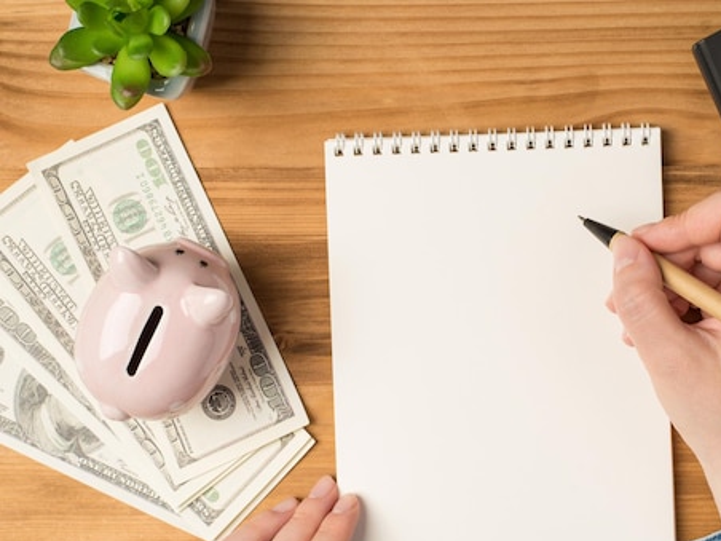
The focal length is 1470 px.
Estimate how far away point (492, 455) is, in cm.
67.2
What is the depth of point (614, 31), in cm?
67.2
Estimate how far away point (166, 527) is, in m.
0.68
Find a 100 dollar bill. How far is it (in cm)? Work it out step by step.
Location: (157, 211)
Edge pixels: (102, 131), (256, 447)
Size in pixels = √((256 - 102)² + (447 - 131)²) = 352 px
Real size ≈ 16.1 cm
Distance from the camera = focal length · real size / size in pixels = 1470 · 16.1 / 352 = 67.2 cm
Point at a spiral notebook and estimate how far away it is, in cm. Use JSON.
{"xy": [493, 371], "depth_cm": 67.2}
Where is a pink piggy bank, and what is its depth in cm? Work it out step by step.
Location: (157, 329)
Edge pixels: (107, 417), (204, 248)
Size in pixels = √((204 - 107)² + (417 - 248)²) = 195 px
Real size ≈ 8.2 cm
Distance from the camera = focal length · real size / size in pixels = 1470 · 8.2 / 195 = 61.8 cm
